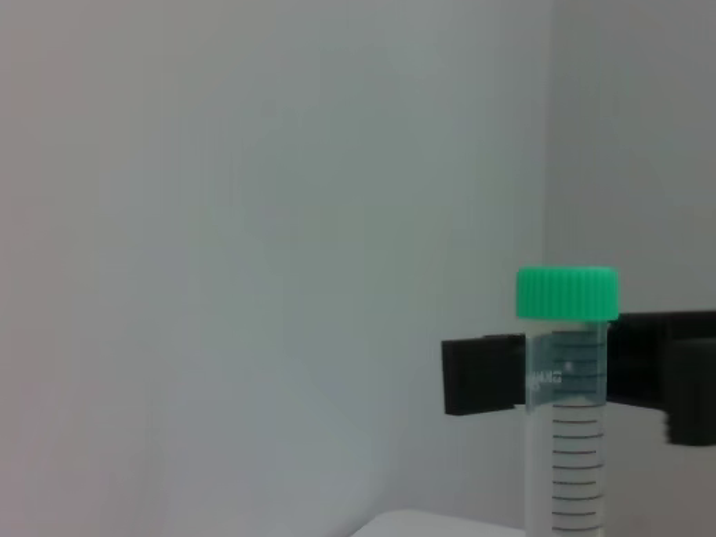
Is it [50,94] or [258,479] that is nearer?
[50,94]

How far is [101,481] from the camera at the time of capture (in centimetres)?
48.5

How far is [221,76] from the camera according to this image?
559 mm

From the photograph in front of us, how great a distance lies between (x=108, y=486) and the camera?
0.489m

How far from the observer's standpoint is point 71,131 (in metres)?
0.453

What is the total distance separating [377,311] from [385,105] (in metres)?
0.187

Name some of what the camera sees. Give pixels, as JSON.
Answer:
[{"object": "tube", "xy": [567, 424]}]

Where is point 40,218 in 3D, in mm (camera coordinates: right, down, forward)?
(-165, -26, 440)

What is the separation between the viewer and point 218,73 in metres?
0.556

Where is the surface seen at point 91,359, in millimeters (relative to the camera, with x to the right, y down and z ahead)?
(-150, 51, 475)

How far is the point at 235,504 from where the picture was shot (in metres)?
0.596

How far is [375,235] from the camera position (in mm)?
760

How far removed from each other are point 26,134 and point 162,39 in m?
0.117

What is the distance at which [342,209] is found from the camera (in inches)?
27.81

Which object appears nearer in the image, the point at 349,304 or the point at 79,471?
the point at 79,471

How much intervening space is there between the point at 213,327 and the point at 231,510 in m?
0.133

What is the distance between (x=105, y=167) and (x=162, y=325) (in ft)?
0.345
